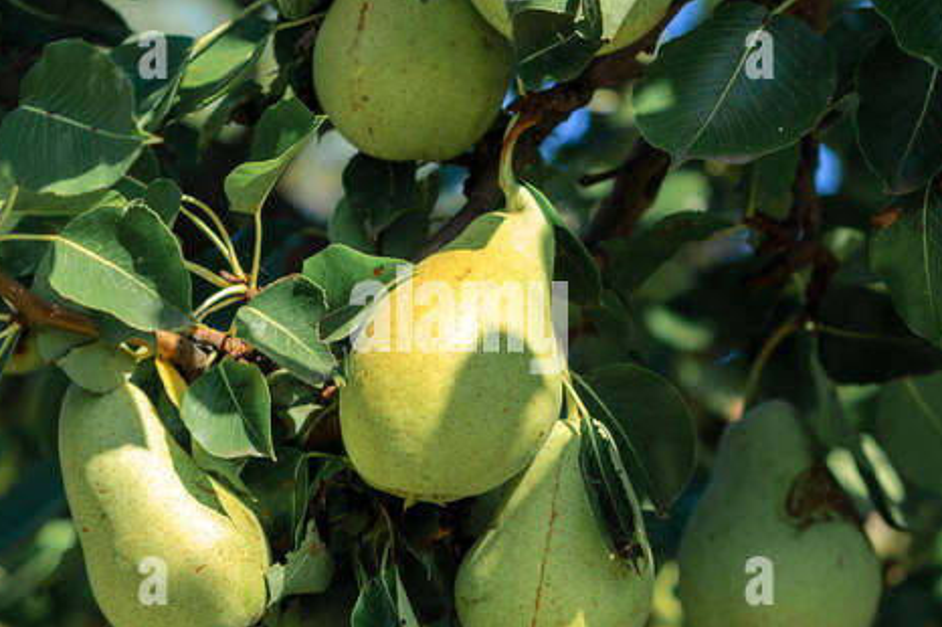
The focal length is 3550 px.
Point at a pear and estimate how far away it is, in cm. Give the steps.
Pixel: (457, 365)
Edge pixels: (399, 494), (530, 193)
Size in pixels = √((530 - 399)² + (494 - 193)²) = 328 px
Actual size ≈ 10.7 cm
Depth = focal length · actual size / size in pixels = 3550 · 10.7 / 328 = 115.8 cm
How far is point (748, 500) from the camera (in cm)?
136.1
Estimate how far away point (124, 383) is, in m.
1.207
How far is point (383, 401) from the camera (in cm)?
115.4
